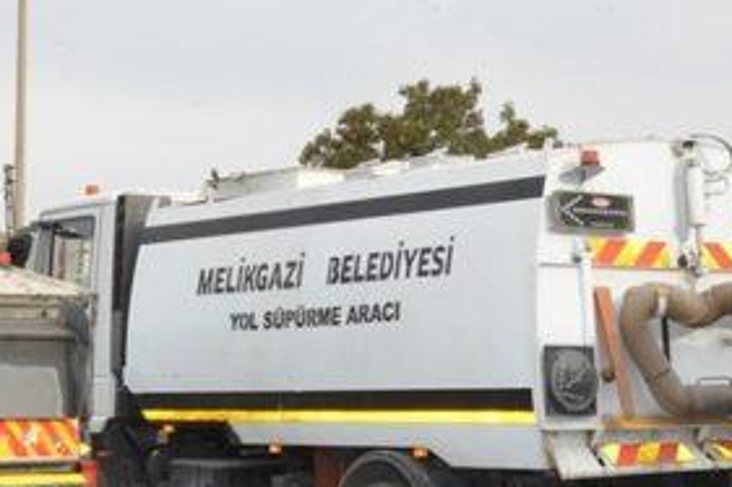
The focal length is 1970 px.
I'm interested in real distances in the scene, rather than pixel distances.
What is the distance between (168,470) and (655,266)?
14.9 ft

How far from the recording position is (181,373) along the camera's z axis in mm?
14594

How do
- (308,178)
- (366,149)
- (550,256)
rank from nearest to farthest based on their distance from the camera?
(550,256)
(308,178)
(366,149)

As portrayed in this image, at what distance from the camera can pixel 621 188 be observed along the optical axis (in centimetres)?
1200

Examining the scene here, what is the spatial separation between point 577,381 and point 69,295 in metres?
3.37

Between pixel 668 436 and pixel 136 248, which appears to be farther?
pixel 136 248

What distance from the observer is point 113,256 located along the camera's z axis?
51.3 feet

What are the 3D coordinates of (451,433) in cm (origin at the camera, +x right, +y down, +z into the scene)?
(52, 115, 1203)

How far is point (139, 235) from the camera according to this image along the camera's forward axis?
1564 cm

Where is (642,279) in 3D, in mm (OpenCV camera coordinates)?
(1651, 218, 11918)

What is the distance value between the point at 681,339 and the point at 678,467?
2.54 ft

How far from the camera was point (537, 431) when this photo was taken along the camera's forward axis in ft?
37.3

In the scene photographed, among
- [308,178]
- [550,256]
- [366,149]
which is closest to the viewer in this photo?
[550,256]

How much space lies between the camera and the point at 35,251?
16.3m

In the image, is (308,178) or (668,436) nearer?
(668,436)

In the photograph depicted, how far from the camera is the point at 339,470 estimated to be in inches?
531

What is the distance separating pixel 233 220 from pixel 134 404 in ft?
6.27

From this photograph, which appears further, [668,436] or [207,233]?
[207,233]

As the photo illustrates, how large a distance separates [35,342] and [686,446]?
4.08 metres

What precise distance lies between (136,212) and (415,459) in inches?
168

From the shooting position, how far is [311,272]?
13.4 metres

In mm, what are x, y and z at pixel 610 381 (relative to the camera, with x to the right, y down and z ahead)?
(1427, 806, 11616)

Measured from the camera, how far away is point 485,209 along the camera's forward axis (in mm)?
12014
